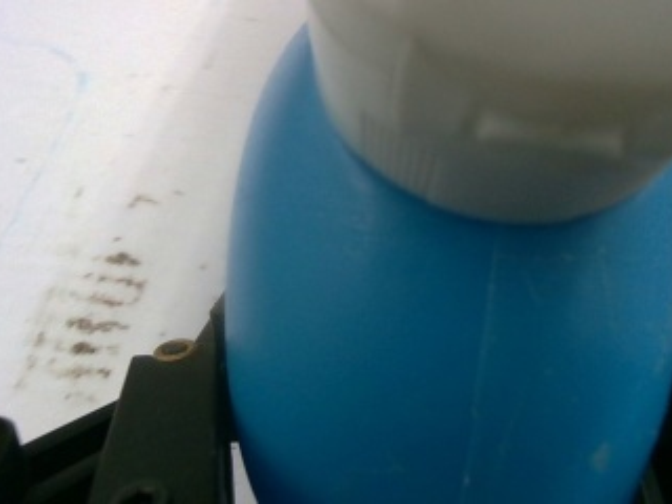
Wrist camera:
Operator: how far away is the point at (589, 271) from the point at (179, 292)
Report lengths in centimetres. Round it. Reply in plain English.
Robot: Straight line: 20 cm.
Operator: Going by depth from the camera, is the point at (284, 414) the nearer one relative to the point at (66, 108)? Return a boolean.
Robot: True
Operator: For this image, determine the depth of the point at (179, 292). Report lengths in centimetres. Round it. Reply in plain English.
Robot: It's 23 cm away.
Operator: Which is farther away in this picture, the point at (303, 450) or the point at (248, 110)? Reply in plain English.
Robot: The farther one is the point at (248, 110).
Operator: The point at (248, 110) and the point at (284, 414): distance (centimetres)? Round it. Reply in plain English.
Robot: Roughly 23 cm.
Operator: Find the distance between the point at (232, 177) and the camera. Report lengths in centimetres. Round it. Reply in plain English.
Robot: Roughly 25 cm from the viewpoint.
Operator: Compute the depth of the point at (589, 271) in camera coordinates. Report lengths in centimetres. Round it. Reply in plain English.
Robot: 6 cm or so.
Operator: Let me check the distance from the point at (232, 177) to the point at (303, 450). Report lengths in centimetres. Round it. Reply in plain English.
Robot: I get 21 cm.
